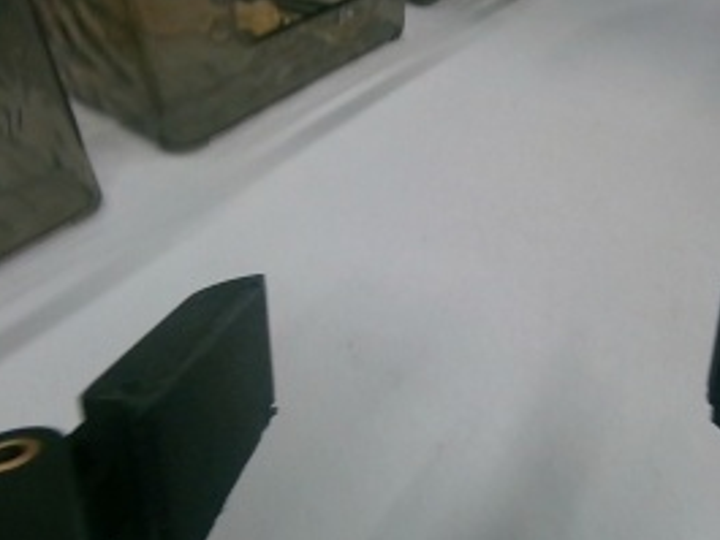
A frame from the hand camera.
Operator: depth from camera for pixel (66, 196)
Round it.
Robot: 20 centimetres
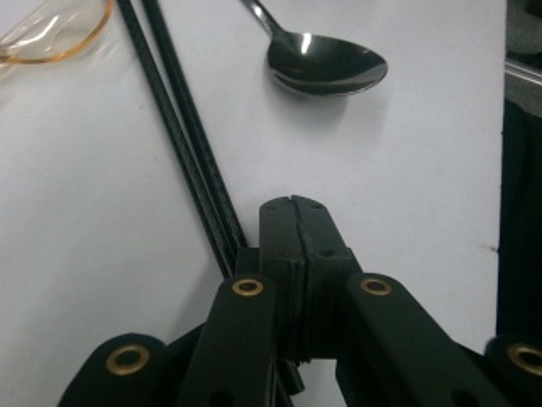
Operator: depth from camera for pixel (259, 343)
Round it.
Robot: 6 centimetres
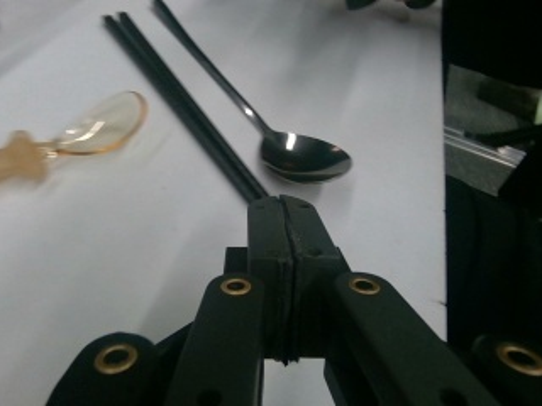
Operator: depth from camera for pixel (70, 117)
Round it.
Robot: 17 centimetres
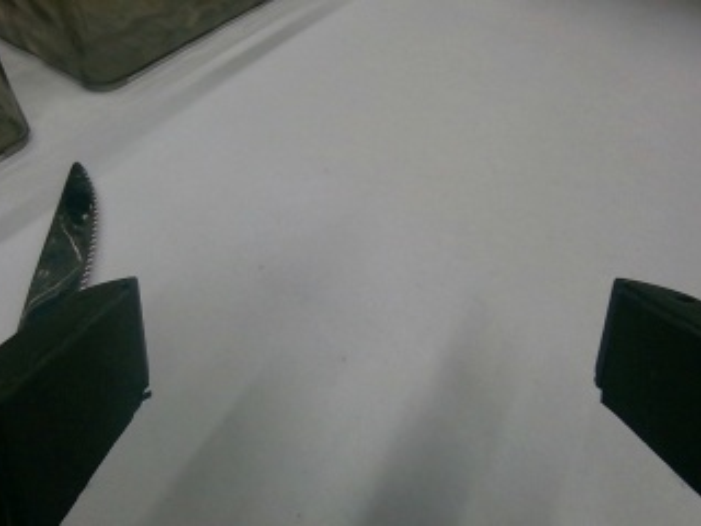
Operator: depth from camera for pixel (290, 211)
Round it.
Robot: 17 centimetres
